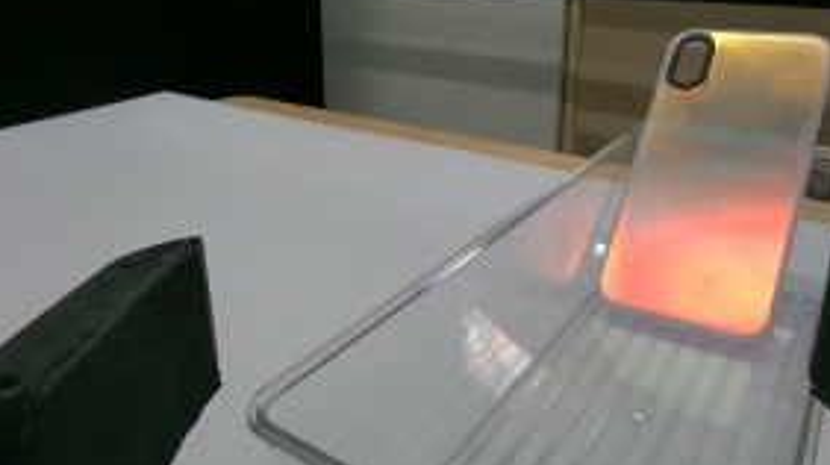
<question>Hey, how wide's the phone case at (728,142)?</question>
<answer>2.8 in</answer>
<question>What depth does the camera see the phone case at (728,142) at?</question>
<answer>11.2 in</answer>
